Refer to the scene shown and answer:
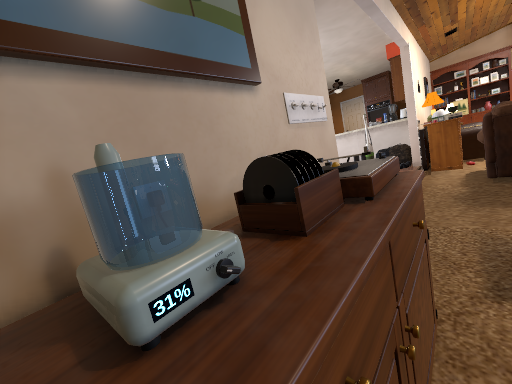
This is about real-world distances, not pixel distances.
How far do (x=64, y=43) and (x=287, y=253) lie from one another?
2.026 ft

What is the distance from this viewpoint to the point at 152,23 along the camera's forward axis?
610 millimetres

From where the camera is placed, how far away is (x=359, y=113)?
837.3cm

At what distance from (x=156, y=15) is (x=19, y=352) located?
76.1cm

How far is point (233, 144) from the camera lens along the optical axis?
2.782 feet

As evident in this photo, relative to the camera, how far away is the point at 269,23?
1055mm

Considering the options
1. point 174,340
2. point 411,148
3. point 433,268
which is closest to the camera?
point 174,340

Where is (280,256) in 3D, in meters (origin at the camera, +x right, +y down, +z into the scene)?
(0.046, 0.121, 0.433)

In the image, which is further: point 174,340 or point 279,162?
point 279,162

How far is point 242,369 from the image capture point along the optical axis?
0.22 meters

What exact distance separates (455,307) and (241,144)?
1.36 metres

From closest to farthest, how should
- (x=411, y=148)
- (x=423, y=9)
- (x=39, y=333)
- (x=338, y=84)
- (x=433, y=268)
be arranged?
(x=39, y=333) < (x=433, y=268) < (x=423, y=9) < (x=411, y=148) < (x=338, y=84)

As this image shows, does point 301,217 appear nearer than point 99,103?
Yes

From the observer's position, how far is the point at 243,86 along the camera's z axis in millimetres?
905

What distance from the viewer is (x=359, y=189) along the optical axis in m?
0.65

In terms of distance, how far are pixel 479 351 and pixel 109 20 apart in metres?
1.69

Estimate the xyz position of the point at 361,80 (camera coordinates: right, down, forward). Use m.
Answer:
(3.477, -3.675, 7.594)

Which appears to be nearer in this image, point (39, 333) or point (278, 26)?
point (39, 333)

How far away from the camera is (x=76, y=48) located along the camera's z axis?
1.591ft

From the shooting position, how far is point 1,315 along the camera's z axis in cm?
41.1

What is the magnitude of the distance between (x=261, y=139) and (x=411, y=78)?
4624mm

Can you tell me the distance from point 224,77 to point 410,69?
4.78 meters

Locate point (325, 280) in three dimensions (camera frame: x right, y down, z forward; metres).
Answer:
(0.099, 0.126, 0.329)
